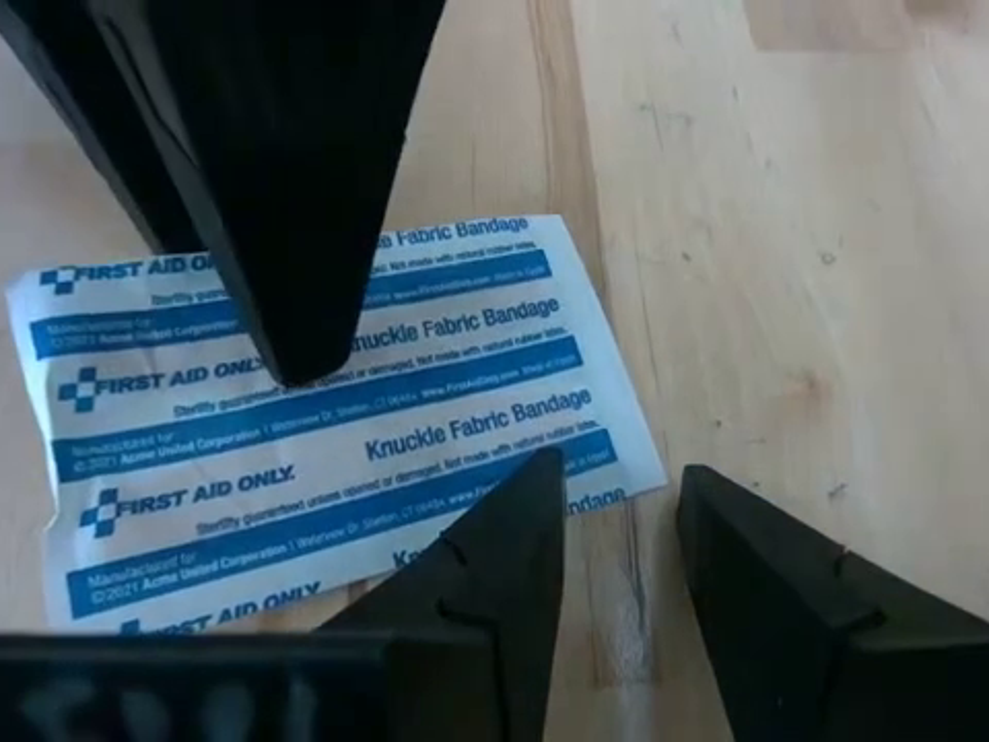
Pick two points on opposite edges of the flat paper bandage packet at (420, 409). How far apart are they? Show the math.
Real span ≈ 9.1 cm
Edge pixels: (48, 459), (632, 381)
Span in the image = sqrt((632 - 48)^2 + (459 - 381)^2) = 589 px
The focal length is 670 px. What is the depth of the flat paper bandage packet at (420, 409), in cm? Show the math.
Depth = focal length * real span / span in the image = 670 * 9.1 / 589 = 10.4 cm
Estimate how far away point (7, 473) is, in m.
0.098
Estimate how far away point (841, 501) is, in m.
0.116
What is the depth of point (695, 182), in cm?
13.9
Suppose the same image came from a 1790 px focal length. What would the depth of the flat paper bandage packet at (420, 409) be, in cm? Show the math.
Depth = focal length * real span / span in the image = 1790 * 9.1 / 589 = 27.7 cm
